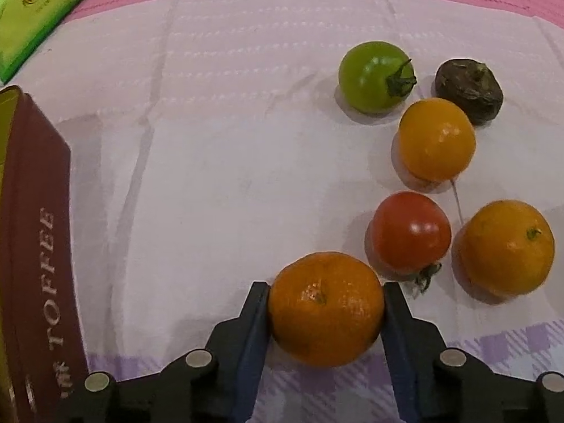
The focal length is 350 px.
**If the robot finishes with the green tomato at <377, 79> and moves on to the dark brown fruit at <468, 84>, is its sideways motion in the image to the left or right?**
right

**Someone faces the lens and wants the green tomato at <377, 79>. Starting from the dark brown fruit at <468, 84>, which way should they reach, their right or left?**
right

